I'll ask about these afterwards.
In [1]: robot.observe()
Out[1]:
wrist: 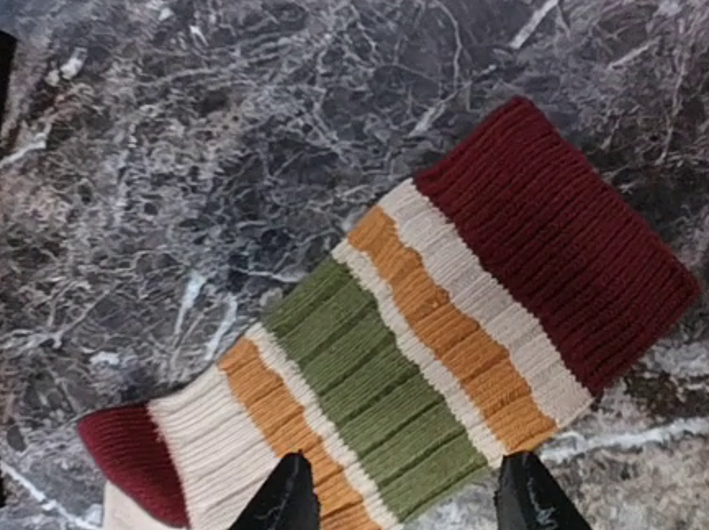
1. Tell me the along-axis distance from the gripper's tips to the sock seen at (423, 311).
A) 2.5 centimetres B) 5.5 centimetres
B
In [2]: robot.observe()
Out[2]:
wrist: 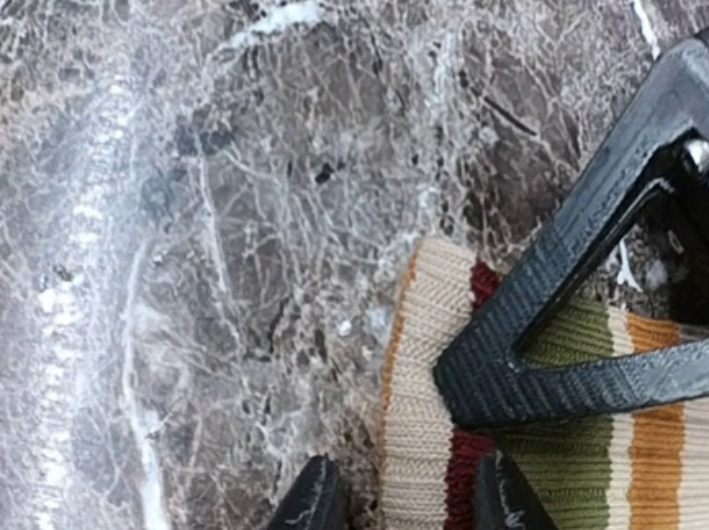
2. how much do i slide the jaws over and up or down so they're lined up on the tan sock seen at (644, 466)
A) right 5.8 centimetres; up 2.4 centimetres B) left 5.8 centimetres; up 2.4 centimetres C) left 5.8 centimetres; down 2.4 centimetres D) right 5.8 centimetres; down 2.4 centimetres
D
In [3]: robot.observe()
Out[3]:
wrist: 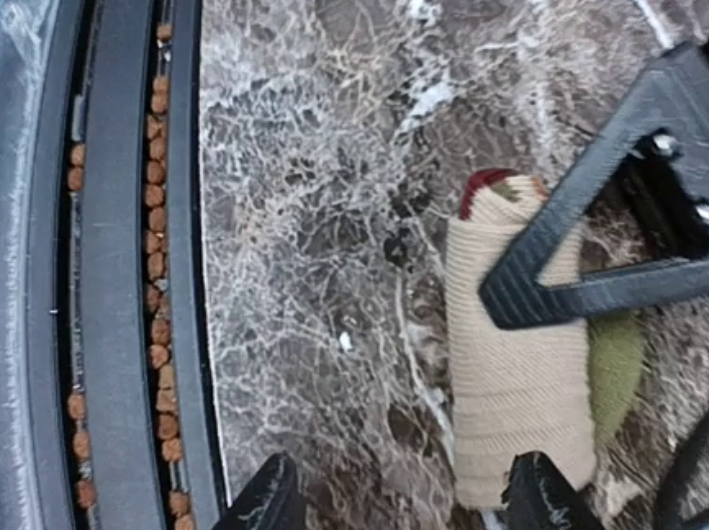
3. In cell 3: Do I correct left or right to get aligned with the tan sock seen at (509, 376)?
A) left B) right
B
